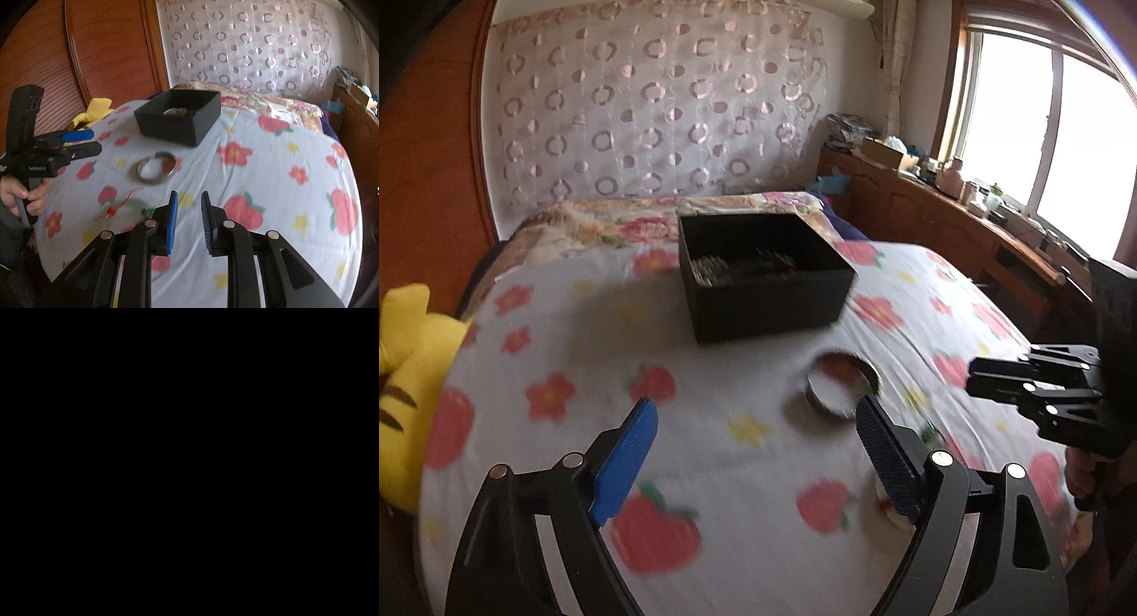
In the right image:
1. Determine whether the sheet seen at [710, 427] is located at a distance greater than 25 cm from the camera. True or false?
false
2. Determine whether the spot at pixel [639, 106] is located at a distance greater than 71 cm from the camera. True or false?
true
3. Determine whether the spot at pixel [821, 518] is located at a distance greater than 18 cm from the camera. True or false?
false
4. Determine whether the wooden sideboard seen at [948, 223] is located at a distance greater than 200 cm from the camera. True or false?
false
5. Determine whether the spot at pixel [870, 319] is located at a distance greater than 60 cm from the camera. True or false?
false
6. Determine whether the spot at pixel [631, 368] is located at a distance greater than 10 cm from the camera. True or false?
true
